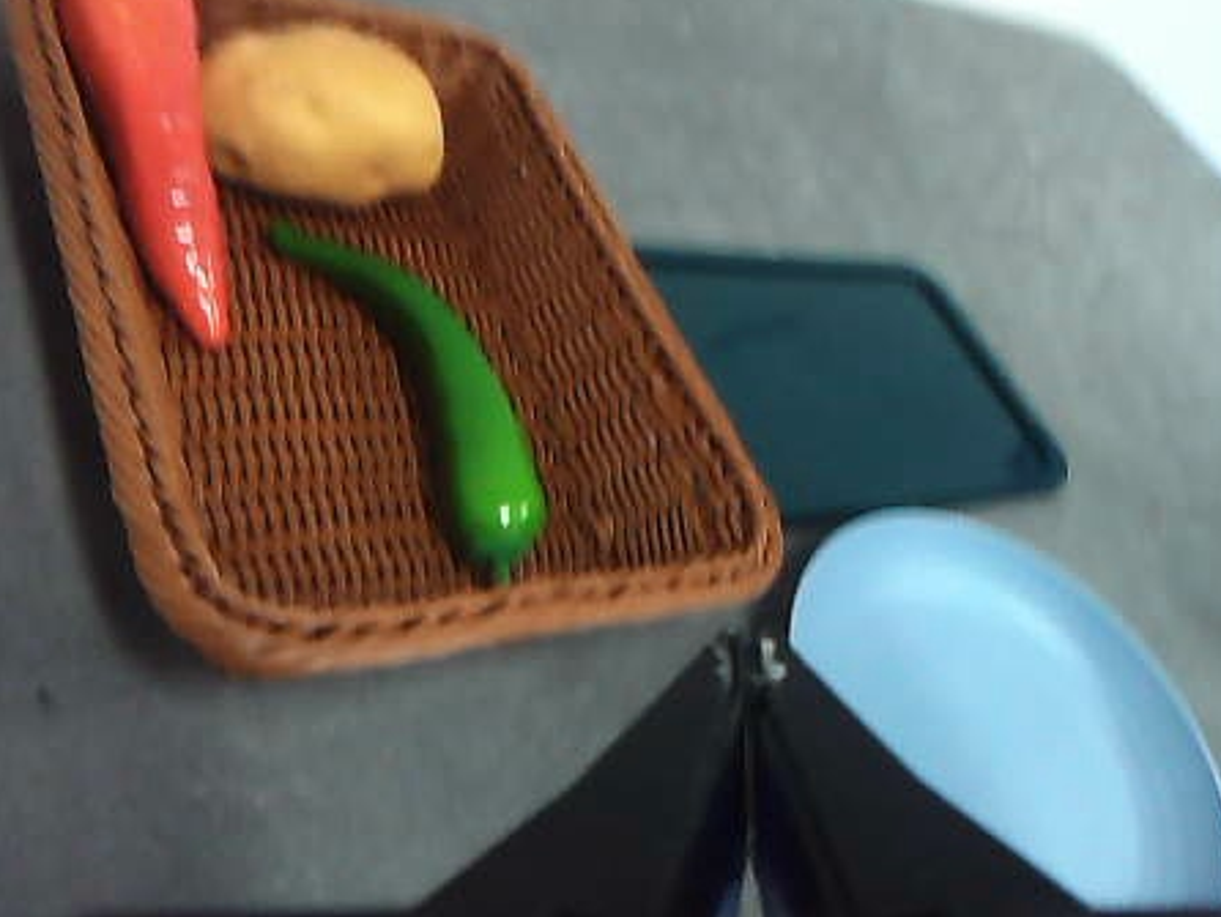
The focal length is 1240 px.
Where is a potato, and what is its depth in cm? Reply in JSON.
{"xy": [324, 110], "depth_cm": 43.7}
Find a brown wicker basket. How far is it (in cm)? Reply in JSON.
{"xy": [269, 458], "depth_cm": 39.1}
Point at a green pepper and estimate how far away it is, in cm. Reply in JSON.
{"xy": [494, 488], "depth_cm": 38.7}
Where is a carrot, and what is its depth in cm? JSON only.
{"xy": [130, 20], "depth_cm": 40.2}
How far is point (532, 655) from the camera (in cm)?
40.8
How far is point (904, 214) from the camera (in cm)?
75.3
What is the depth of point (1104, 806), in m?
0.49
